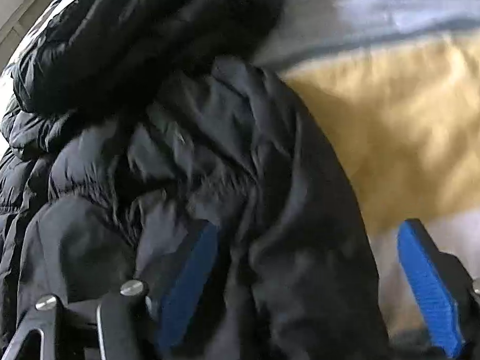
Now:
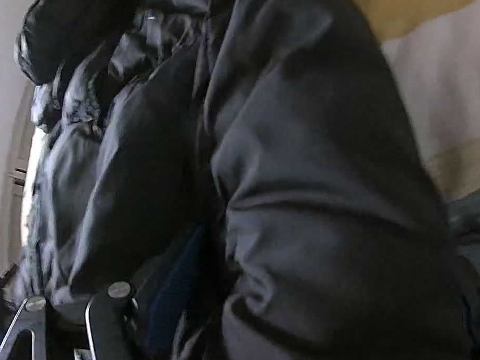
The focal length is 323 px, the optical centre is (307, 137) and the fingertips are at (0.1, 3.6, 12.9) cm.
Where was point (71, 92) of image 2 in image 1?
[80, 160]
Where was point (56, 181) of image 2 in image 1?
[66, 250]
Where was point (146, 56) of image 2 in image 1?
[175, 177]
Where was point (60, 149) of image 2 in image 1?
[73, 219]
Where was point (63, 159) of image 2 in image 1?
[78, 234]
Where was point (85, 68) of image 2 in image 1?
[102, 146]
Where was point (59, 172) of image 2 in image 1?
[70, 243]
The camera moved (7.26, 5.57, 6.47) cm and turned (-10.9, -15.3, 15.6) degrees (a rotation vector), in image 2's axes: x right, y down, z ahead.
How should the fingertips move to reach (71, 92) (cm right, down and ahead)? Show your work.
Match in image 1: (80, 160)
Lens distortion: too large to triangulate
Depth by eye ≈ 21.9 cm
Right of the camera ≈ -20.2 cm
Down from the camera ≈ -3.9 cm
Offset = (right, down, depth) - fingertips = (-20.2, -3.9, 21.9) - (0.1, 3.6, 12.9) = (-20.3, -7.5, 9.0) cm
Between the fingers? no
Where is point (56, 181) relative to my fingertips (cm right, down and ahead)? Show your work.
Match in image 1: (66, 250)
Lens distortion: too large to triangulate
Depth by eye ≈ 17.1 cm
Right of the camera ≈ -17.3 cm
Down from the camera ≈ 3.0 cm
Offset = (right, down, depth) - fingertips = (-17.3, 3.0, 17.1) - (0.1, 3.6, 12.9) = (-17.4, -0.6, 4.2) cm
Between the fingers? no
